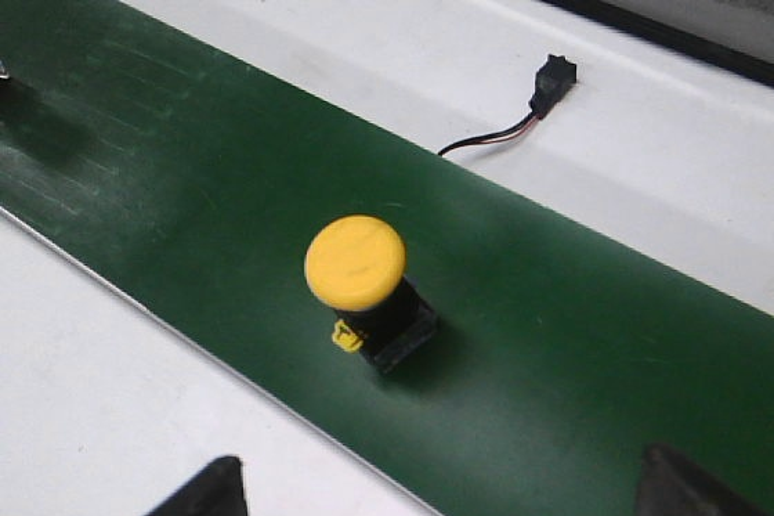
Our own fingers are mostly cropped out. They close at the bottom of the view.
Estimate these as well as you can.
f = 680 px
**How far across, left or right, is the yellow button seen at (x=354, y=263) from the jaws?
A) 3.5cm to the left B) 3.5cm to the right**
A

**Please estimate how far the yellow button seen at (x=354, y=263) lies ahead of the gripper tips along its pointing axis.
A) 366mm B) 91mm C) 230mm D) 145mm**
D

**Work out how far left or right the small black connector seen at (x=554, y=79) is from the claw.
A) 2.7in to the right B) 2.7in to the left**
A

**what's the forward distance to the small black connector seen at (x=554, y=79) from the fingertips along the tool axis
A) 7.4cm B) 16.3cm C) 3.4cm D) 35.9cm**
D

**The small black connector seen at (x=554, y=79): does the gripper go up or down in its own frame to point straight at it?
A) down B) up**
B

